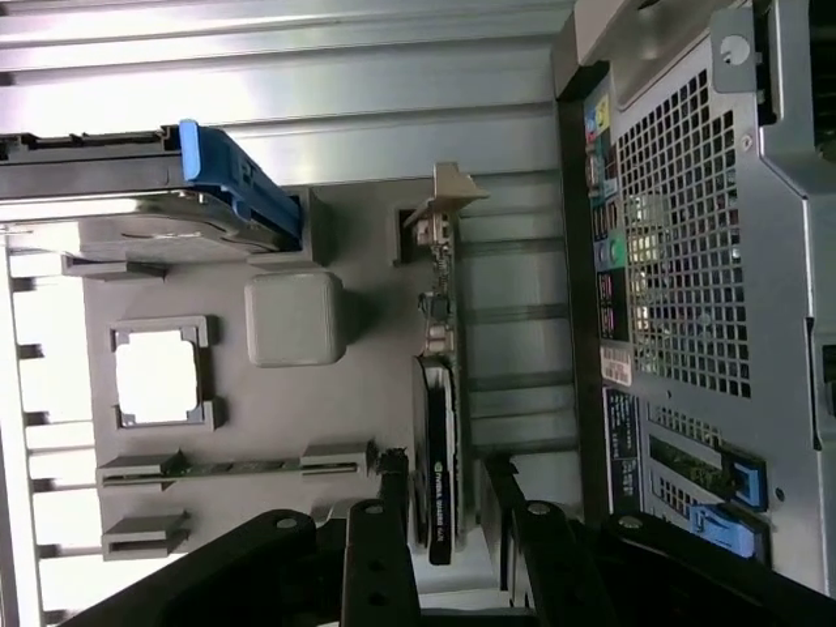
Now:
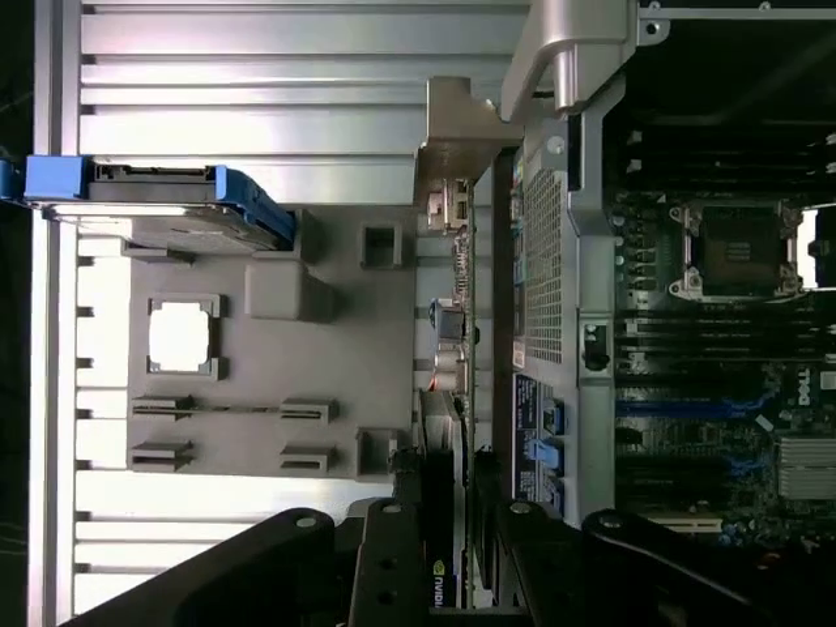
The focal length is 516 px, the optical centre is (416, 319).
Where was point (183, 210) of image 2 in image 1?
[137, 204]
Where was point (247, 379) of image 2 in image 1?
[253, 424]
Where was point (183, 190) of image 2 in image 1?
[132, 168]
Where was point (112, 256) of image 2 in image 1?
[57, 276]
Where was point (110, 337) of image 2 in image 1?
[66, 383]
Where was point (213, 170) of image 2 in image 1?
[175, 132]
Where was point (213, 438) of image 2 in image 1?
[215, 505]
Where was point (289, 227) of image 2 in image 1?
[294, 219]
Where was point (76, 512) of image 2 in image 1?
[44, 613]
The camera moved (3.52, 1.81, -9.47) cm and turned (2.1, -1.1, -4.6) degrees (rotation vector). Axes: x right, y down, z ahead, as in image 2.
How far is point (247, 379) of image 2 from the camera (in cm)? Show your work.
Same point in image 1: (253, 424)
Lens distortion: small
Without the rotation = (253, 424) rotated by (-2.1, 1.1, 4.6) degrees = (254, 430)
Shift in y = 430 − 379 = 51 px
Pixels from centre = 430 − 319 = 111 px
Depth = (focal length × move down − pixels from centre × move ahead) ÷ shift = (516 × 1.81 − 111 × (-9.47)) ÷ 51 = (933.96 − (-1051.17)) ÷ 51 = 1985.13 ÷ 51 = 38.9 cm
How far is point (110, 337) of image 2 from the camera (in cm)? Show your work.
Same point in image 1: (66, 383)
Lens distortion: small
Without the rotation = (66, 383) rotated by (-2.1, 1.1, 4.6) degrees = (74, 374)
Shift in y = 374 − 337 = 37 px
Pixels from centre = 374 − 319 = 55 px
Depth = (focal length × move down − pixels from centre × move ahead) ÷ shift = (516 × 1.81 − 55 × (-9.47)) ÷ 37 = (933.96 − (-520.85)) ÷ 37 = 1454.81 ÷ 37 = 39.3 cm
